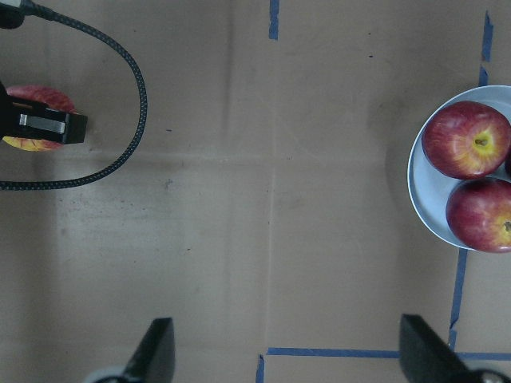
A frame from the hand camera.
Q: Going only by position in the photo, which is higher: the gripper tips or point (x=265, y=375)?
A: the gripper tips
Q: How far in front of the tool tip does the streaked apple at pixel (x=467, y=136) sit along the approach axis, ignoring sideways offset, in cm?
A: 20.5
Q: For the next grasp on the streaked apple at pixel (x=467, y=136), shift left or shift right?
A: right
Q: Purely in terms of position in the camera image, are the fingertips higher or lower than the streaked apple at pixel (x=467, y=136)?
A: lower
